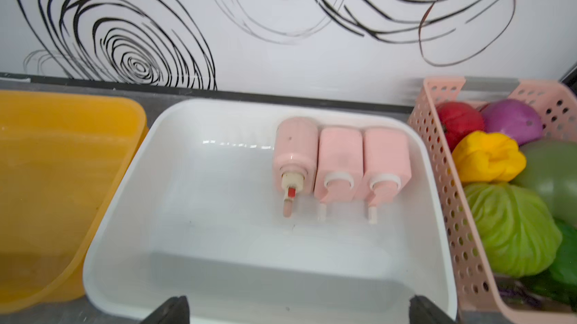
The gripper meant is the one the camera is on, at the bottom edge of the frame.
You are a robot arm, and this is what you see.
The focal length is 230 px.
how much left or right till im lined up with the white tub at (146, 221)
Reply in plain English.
Seen from the wrist camera, the white tub is offset from the fingertips by 18.9 centimetres left.

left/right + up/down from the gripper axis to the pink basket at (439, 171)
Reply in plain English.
The in-plane displacement from the gripper axis to the pink basket at (439, 171) amounts to 17.7 centimetres right and 3.6 centimetres down.

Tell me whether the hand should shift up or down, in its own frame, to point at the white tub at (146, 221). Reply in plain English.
In the tool frame, the vertical direction toward the white tub at (146, 221) is down.

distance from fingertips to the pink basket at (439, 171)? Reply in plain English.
The straight-line distance between the gripper tips and the pink basket is 27.0 centimetres.

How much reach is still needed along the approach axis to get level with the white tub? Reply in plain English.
Counting only the direction the gripper points, the white tub is ahead of the jaw tips by 16.7 centimetres.

